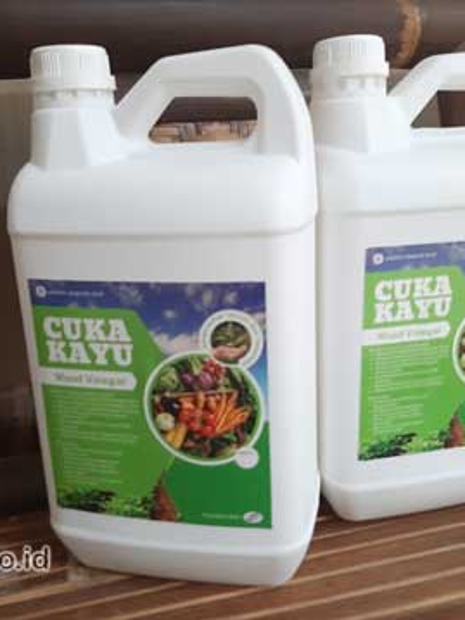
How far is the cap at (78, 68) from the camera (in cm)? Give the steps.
Endpoints: (30, 68), (110, 67)
Real size ≈ 4.9 cm
Size in the image = √((110 - 30)² + (68 - 67)²) = 80 px
Focal length ≈ 650 px
Depth = focal length · real size / size in the image = 650 · 4.9 / 80 = 39.8 cm
